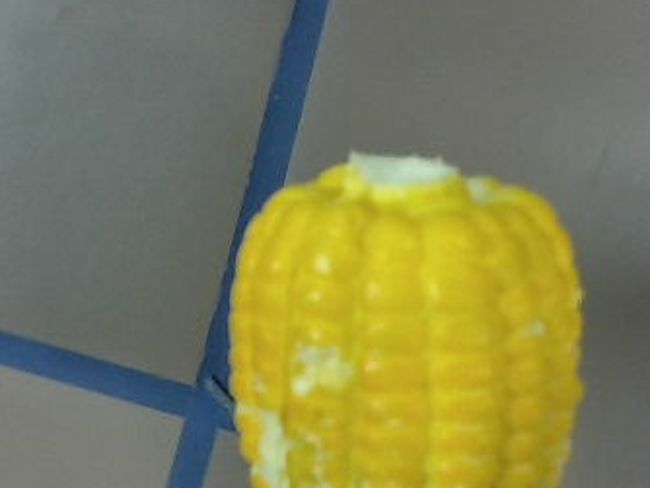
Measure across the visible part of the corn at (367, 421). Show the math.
True span: about 4.6 cm
Opposite edges: (238, 424), (573, 418)
Apparent span = sqrt((573 - 238)^2 + (424 - 418)^2) = 335 px
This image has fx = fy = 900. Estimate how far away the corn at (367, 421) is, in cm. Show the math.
Depth = focal length * true span / apparent span = 900 * 4.6 / 335 = 12.4 cm
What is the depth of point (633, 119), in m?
0.24
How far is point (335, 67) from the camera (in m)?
0.24
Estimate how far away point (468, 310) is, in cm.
11.4
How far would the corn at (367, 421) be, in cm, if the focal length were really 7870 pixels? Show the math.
Depth = focal length * true span / apparent span = 7870 * 4.6 / 335 = 108.1 cm
